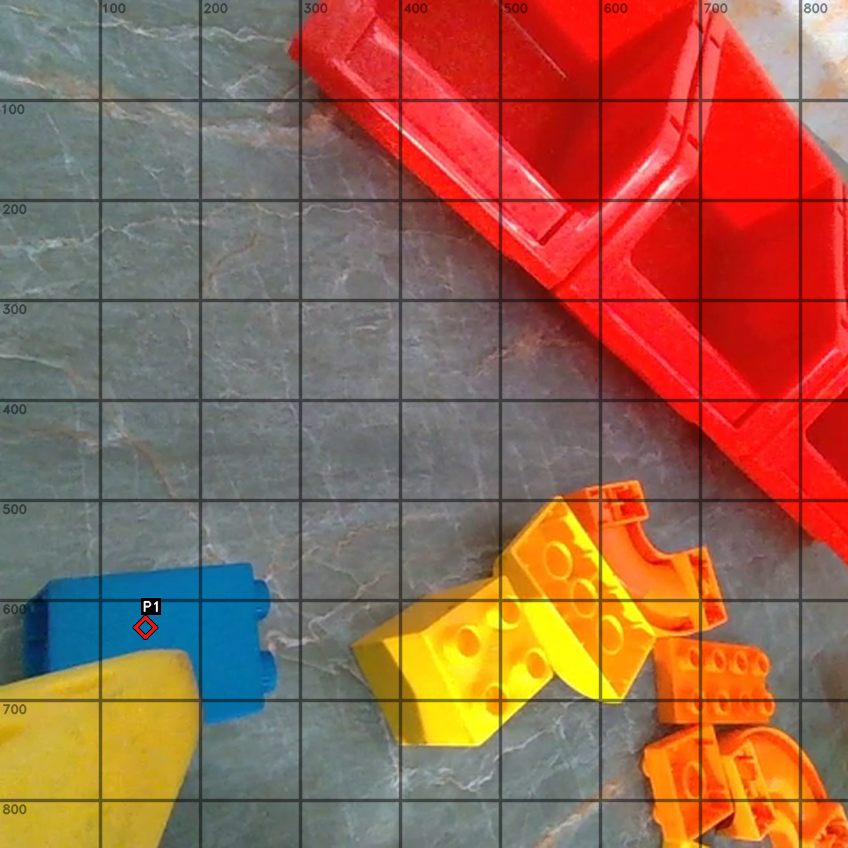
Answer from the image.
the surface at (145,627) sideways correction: left 7.6 centimeters
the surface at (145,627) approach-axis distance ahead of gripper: 3.5 centimeters
